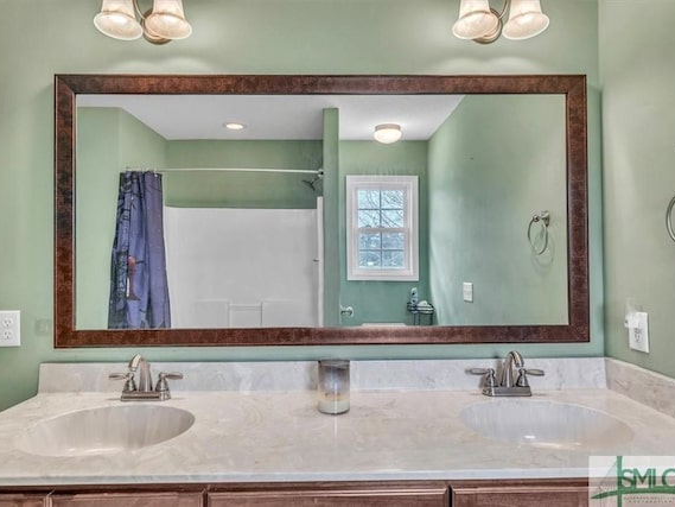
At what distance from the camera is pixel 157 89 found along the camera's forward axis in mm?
1575

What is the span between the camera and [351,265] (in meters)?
1.61

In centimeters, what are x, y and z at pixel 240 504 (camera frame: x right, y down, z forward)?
(-22, 57, 98)

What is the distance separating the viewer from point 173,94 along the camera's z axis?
1.58 metres

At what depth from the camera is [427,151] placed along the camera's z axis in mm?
1619

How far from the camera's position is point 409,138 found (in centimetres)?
162

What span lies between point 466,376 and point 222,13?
1615 mm

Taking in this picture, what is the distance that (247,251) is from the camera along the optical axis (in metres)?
1.61

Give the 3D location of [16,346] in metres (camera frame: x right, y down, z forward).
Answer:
(-1.15, 0.33, 1.53)

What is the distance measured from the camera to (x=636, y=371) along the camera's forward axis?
55.8 inches

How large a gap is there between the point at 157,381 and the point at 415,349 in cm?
93

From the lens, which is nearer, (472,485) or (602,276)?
(472,485)

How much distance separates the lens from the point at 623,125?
4.89ft

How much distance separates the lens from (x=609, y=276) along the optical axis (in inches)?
62.3

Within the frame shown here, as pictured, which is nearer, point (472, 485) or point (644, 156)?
point (472, 485)

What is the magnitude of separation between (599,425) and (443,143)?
1065mm

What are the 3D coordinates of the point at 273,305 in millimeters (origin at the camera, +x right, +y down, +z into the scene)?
(-238, 194, 1599)

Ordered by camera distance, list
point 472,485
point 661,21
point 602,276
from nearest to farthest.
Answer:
point 472,485 < point 661,21 < point 602,276

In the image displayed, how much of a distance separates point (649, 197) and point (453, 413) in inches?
35.7

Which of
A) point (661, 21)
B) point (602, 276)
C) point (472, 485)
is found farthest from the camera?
point (602, 276)

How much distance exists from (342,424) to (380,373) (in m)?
0.37

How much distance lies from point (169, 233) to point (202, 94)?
53 cm

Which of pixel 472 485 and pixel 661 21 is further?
pixel 661 21
